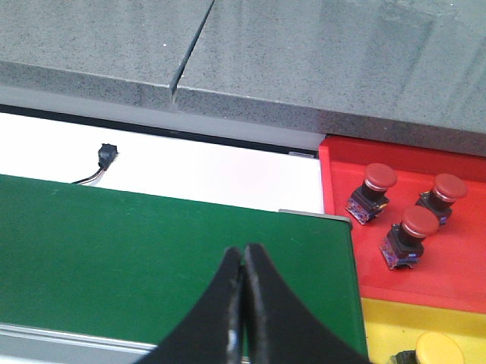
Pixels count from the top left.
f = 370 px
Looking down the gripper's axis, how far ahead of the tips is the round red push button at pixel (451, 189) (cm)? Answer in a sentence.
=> That'd be 30.2 cm.
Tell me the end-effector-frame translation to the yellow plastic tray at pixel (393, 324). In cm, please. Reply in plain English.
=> Approximately 15.2 cm to the right, 20.9 cm down and 21.1 cm forward.
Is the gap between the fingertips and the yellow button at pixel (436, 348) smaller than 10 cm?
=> Nope.
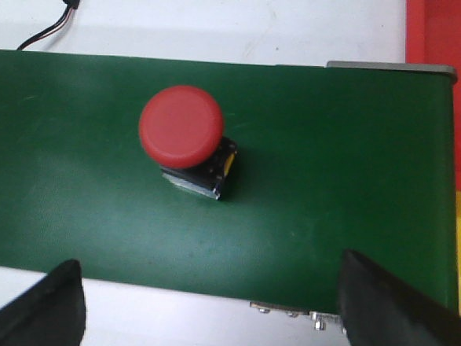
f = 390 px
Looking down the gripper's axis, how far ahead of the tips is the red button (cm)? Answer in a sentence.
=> That'd be 6.9 cm.
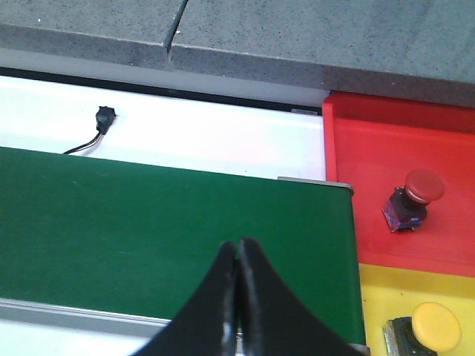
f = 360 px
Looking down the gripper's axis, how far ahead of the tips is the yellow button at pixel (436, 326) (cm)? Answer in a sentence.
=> That'd be 13.0 cm.
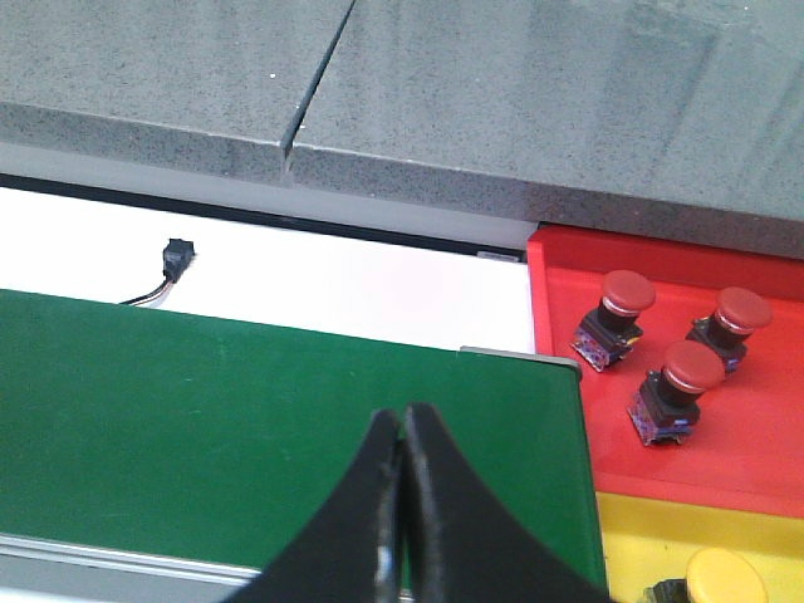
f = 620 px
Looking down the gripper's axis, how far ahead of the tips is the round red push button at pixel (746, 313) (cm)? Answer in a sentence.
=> That'd be 30.3 cm.
